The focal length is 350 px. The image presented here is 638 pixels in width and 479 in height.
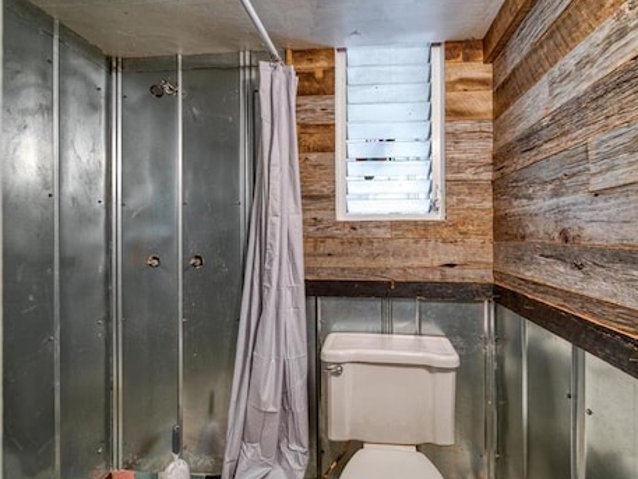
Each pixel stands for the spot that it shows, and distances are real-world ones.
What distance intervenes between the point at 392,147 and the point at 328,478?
1522 millimetres

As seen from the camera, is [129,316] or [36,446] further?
[129,316]

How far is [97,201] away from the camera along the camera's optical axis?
1.70 metres

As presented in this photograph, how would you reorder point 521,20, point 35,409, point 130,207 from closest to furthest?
point 521,20 < point 35,409 < point 130,207

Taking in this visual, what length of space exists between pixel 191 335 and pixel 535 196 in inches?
61.6

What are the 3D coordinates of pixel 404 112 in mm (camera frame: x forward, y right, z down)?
(1583, 402, -587)

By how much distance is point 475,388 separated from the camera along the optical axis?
1479 mm

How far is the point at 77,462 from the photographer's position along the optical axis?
63.6 inches

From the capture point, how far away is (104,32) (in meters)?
1.57

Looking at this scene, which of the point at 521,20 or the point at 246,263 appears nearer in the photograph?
the point at 521,20

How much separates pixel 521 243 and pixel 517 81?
1.95 feet

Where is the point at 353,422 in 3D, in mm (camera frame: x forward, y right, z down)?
(1388, 147, 725)

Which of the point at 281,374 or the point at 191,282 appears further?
the point at 191,282

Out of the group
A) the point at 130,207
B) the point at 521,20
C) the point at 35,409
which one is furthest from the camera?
the point at 130,207

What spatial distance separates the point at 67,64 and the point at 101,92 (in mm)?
171

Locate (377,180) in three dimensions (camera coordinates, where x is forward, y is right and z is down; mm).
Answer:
(1601, 281, -272)

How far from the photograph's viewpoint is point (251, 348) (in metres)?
1.48

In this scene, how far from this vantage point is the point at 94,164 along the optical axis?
1687 mm

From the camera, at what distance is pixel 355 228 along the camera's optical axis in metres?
1.58

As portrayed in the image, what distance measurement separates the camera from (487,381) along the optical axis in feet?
4.82

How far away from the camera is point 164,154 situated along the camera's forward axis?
172 cm

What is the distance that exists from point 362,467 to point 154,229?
4.43 feet

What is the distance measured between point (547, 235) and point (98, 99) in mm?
1943
